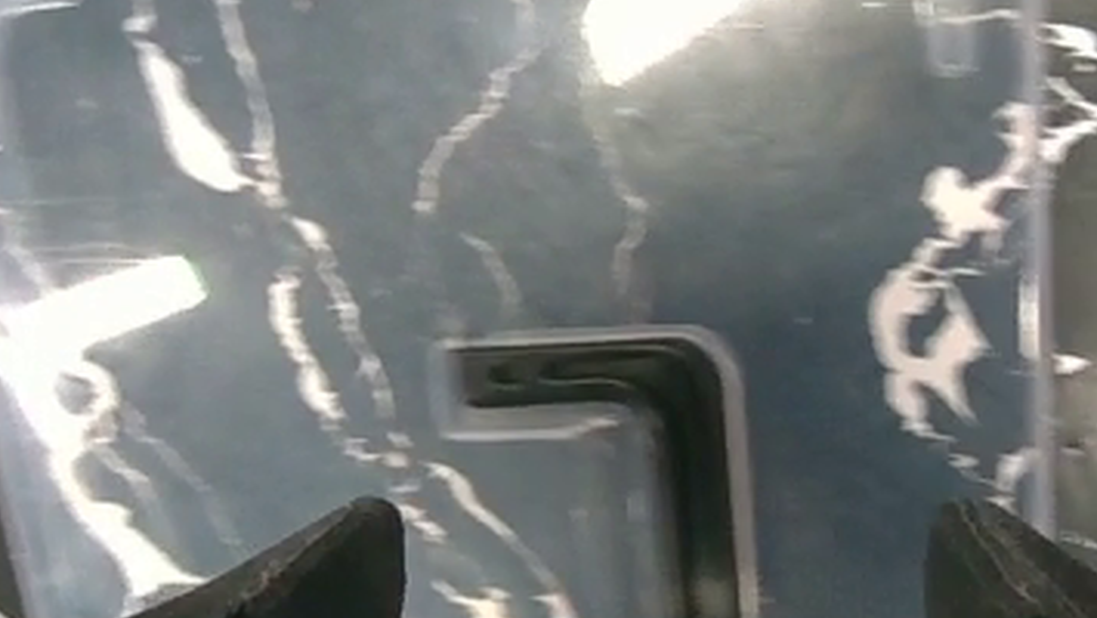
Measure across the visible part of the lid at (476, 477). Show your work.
Real span ≈ 18.9 cm
Opposite edges: (1, 495), (1045, 457)
Span in pixels = √((1045 - 1)² + (495 - 457)²) = 1045 px
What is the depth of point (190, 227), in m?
0.205
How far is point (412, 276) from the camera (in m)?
0.202
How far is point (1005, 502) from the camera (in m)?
0.198
